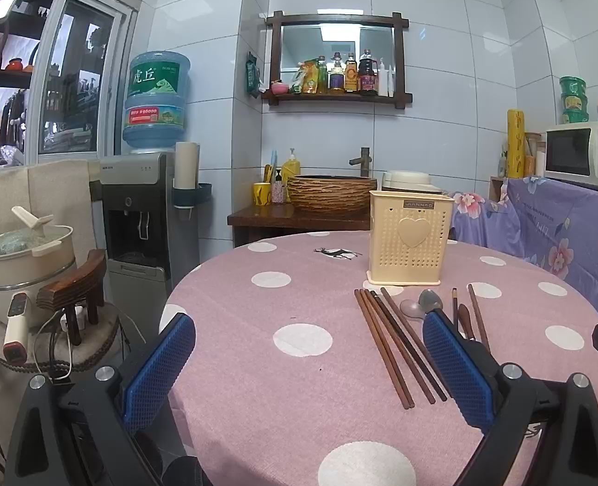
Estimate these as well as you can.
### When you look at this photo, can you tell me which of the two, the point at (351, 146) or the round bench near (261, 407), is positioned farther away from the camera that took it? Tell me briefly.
The point at (351, 146) lies farther out.

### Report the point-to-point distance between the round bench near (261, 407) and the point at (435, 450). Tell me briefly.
Best guess: 6.0 in.

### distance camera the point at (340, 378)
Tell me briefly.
Approximately 10.2 in.

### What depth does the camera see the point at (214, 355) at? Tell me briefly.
It's 11.4 in away.

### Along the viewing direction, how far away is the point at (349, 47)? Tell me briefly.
I'd say 49.4 in.

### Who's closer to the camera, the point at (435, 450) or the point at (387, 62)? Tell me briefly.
The point at (435, 450) is nearer the lens.

